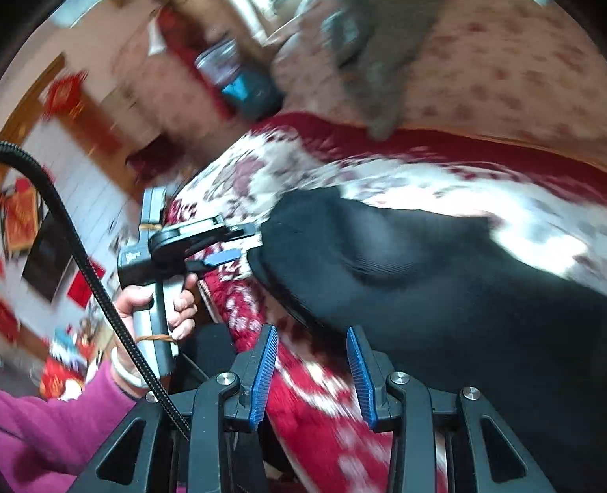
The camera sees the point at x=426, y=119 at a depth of 0.383m.
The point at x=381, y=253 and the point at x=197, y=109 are 1.558m apart.
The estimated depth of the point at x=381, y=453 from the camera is 0.114m.
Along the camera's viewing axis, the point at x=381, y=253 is 0.190m out.
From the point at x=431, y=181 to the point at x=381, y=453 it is 0.303m.
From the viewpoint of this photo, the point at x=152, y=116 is 1.282m away.
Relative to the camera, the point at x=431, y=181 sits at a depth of 0.279m.
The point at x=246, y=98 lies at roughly 0.899m from the camera.
